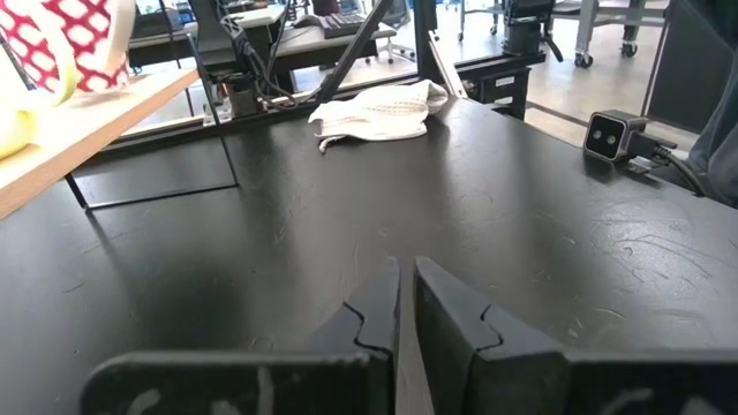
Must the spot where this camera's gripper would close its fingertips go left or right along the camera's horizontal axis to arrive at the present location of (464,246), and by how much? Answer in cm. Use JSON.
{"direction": "right", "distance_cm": 7.0}

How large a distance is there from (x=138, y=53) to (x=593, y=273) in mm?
1187

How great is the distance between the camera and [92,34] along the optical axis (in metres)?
0.284

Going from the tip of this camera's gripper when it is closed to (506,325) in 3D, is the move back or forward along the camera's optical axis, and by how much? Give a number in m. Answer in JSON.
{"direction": "back", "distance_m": 0.044}

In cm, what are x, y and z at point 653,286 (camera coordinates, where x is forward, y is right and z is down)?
(26.1, 19.9, 5.3)

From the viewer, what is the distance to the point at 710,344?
0.220 metres

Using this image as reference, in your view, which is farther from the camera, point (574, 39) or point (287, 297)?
point (574, 39)

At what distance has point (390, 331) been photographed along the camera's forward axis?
6.4 cm

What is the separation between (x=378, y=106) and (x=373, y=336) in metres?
0.530

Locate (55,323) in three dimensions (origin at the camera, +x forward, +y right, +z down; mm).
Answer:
(312, -268, 95)

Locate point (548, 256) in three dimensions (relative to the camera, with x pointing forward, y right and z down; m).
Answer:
(0.300, 0.142, 0.037)

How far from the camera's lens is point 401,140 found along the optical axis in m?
0.539

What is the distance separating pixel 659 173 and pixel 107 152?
812 millimetres

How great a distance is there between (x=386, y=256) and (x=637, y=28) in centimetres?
430.1

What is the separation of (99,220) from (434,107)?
484mm

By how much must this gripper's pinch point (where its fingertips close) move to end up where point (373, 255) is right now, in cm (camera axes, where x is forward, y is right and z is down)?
(22.3, -0.9, 2.0)

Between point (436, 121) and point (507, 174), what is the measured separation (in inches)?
7.69

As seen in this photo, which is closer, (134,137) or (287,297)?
(287,297)

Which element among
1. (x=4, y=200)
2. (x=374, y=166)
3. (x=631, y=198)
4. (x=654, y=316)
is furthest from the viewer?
(x=374, y=166)

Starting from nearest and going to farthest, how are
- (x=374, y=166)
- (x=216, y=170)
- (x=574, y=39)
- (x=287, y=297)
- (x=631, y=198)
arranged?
1. (x=287, y=297)
2. (x=631, y=198)
3. (x=374, y=166)
4. (x=216, y=170)
5. (x=574, y=39)

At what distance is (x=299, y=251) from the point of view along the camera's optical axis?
35.0cm

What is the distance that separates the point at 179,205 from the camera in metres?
0.463

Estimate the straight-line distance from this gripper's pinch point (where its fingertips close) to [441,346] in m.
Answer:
0.034

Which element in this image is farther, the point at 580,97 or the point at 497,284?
the point at 580,97

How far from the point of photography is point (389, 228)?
36.1 centimetres

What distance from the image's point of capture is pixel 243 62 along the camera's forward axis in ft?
2.047

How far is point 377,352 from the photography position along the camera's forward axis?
5.5 centimetres
